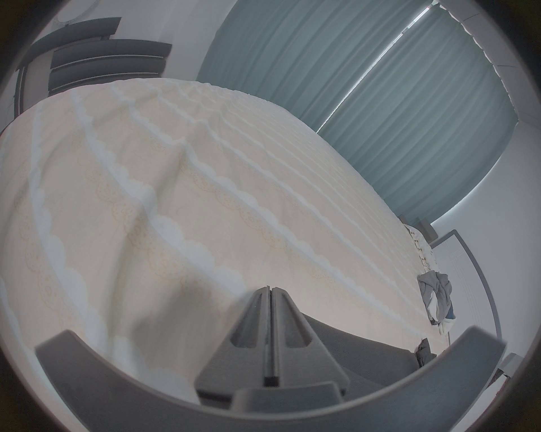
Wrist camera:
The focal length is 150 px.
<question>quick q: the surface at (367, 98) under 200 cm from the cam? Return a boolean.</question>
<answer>true</answer>
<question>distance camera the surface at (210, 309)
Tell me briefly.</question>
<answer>Depth: 8.1 cm.</answer>
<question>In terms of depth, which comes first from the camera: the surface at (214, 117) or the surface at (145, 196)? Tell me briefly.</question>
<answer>Looks like the surface at (145, 196).</answer>
